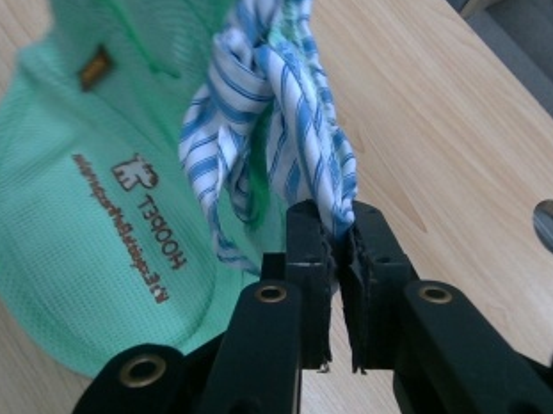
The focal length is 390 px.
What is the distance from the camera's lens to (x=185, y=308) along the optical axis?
209 mm

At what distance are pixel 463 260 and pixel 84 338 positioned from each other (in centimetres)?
23.4

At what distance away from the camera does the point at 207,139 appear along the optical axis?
9.7cm

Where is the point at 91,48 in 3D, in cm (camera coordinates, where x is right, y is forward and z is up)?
(-10.0, 21.4, 8.6)

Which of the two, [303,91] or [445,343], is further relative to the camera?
[303,91]

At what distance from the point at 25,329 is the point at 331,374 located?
159 mm

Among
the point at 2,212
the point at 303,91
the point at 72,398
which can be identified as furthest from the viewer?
the point at 2,212

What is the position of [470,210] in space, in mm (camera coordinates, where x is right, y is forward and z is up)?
(142, 275, -3)

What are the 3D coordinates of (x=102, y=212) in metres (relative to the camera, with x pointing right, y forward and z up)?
(-0.097, 0.221, -0.003)

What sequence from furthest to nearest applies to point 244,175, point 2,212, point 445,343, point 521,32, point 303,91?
point 521,32, point 2,212, point 244,175, point 303,91, point 445,343

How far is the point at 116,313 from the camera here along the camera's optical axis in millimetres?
203

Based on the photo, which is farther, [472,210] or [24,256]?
[472,210]

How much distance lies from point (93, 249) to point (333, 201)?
0.17 meters

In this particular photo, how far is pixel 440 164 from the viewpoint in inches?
11.23

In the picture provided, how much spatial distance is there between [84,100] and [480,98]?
30.2cm

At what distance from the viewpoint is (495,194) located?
0.28 metres

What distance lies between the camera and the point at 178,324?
20.6 centimetres

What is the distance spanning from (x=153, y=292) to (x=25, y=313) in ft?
0.20

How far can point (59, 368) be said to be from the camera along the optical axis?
0.19 m

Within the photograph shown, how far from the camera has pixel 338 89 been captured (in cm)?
29.2

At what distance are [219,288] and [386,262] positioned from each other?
0.15 m

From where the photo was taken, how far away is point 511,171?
0.972 ft

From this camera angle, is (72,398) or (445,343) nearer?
(445,343)
